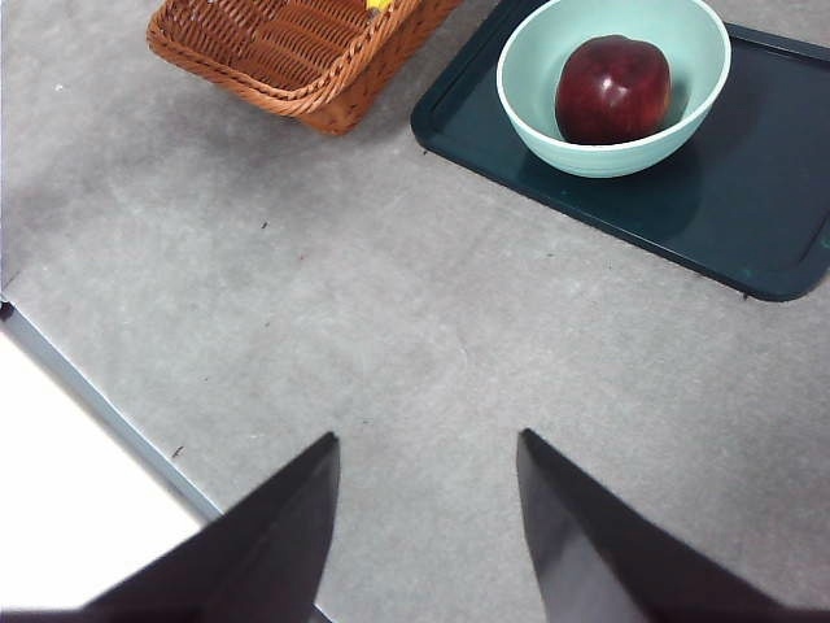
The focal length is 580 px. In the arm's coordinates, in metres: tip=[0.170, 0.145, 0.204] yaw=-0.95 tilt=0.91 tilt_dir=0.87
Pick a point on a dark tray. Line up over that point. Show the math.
Dark tray: pixel (726, 221)
Spot straight below the gripper: (539, 553)
Gap right in the image ≈ 0.116 m
Gap up in the image ≈ 0.164 m
Image right, in the arm's axes = (cos(yaw), sin(yaw)) = (cos(-0.95), sin(-0.95)) = (0.582, -0.813)
Image up, in the arm's axes = (-sin(yaw), cos(yaw)) = (0.813, 0.582)
Move = gap right * image right + gap up * image up = 0.116 * (0.582, -0.813) + 0.164 * (0.813, 0.582) = (0.201, 0.001) m
Target = tip + move = (0.170, 0.145) + (0.201, 0.001) = (0.371, 0.146) m
Length of the move = sqrt(0.201^2 + 0.001^2) = 0.201 m
Already lined up (within 0.02 m)? 0.201 >= 0.02, so no
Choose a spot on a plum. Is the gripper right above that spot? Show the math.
Plum: pixel (612, 88)
Spot straight below the gripper: (539, 553)
Gap right in the image ≈ 0.065 m
Gap up in the image ≈ 0.218 m
Image right, in the arm's axes = (cos(yaw), sin(yaw)) = (cos(-0.95), sin(-0.95)) = (0.582, -0.813)
Image up, in the arm's axes = (-sin(yaw), cos(yaw)) = (0.813, 0.582)
Move = gap right * image right + gap up * image up = 0.065 * (0.582, -0.813) + 0.218 * (0.813, 0.582) = (0.215, 0.074) m
Target = tip + move = (0.170, 0.145) + (0.215, 0.074) = (0.385, 0.219) m
Length of the move = sqrt(0.215^2 + 0.074^2) = 0.227 m
Lined up (within 0.02 m)? 0.227 >= 0.02, so no
